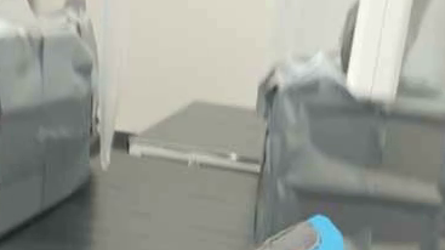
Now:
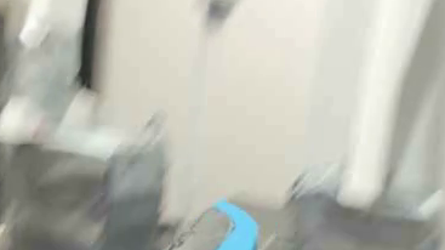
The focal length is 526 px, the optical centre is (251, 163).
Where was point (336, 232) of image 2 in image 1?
[339, 142]
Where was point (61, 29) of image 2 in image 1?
out of view
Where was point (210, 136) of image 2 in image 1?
[165, 36]
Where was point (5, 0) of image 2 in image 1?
out of view
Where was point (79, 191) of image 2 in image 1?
out of view
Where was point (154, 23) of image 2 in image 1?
out of view
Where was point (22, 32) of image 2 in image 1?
out of view
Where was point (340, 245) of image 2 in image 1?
[344, 162]
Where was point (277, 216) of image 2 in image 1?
[246, 124]
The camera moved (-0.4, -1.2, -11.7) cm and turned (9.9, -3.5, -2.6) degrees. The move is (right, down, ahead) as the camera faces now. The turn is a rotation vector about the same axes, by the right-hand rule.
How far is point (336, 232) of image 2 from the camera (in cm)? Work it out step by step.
In image 1: (339, 142)
Lens distortion: small
With the camera's turn undone = (339, 142) rotated by (-9.9, 3.5, 2.6) degrees = (372, 238)
Parallax in x = 372 − 336 = 36 px
Pixels from centre = 372 − 251 = 121 px
Depth = (focal length × move right − pixels from centre × move ahead) / parallax = (526 × (-0.4) − 121 × (-11.7)) / 36 = (-210.4 − (-1415.7)) / 36 = 1205.3 / 36 = 33.5 cm
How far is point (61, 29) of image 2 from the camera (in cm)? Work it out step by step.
In image 1: out of view, so can't triangulate
Depth ≈ 42.2 cm
